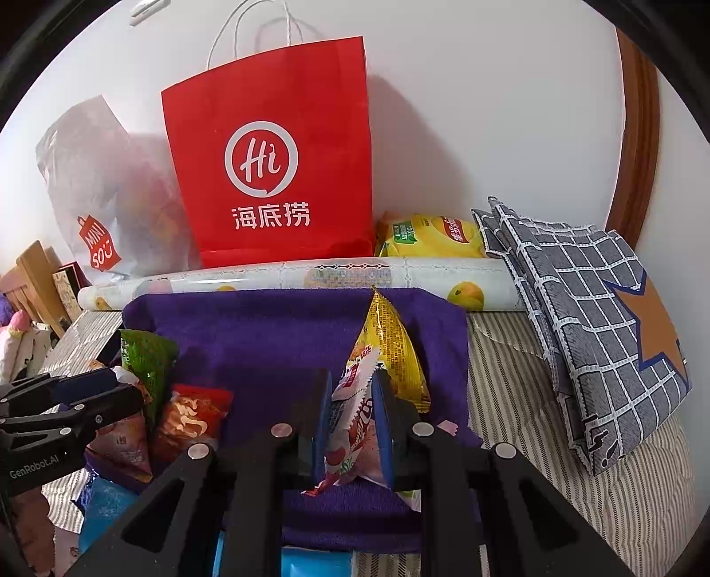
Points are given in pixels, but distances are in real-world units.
### How far would I have to move to get from point (313, 520) to point (427, 328) in a straight line? Answer in a sentence.
The distance separating point (313, 520) and point (427, 328) is roughly 16.6 cm.

### Point (350, 179) to point (279, 371), how far? Answer in a sentence.
The distance from point (350, 179) to point (279, 371) is 18.9 cm.

### What distance is point (163, 364) from the camera at? Answer in a sentence.
The camera sees point (163, 364) at a depth of 19.9 cm.

### Can you tell how far point (279, 371) is from the camera? Answer in a sentence.
Looking through the camera, point (279, 371) is about 22.0 cm away.

### Is point (427, 328) in front of point (428, 395), as seen from the camera? Yes or no?
No

### I need the depth offset of point (350, 179) relative to point (313, 520), please. Answer in a sentence.
Point (350, 179) sits deeper in the scene than point (313, 520), by 11.6 cm.

### Give me the range from the camera to point (520, 314). Answer in a sentence.
Seen from the camera, point (520, 314) lies at a depth of 26.6 cm.

